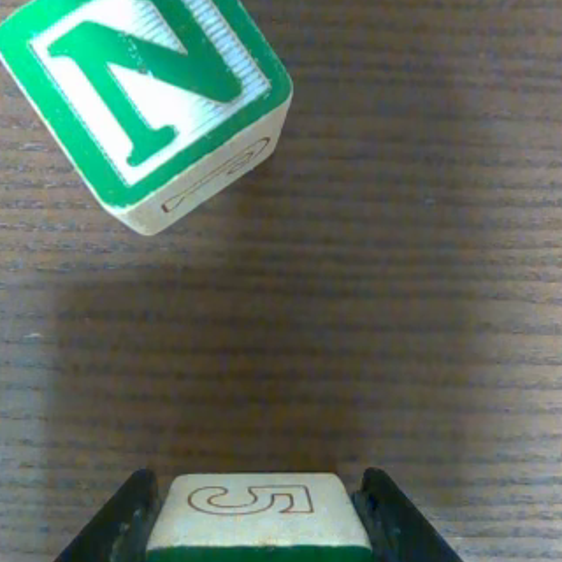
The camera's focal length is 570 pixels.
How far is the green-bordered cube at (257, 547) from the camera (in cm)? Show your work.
Actual size: about 2.8 cm
Edges: (148, 547), (369, 547)
Size in pixels = 369 - 148 = 221 px
Depth = focal length * actual size / size in pixels = 570 * 2.8 / 221 = 7.2 cm
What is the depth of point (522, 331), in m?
0.10
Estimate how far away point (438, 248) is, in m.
0.10
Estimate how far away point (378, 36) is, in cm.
10.3
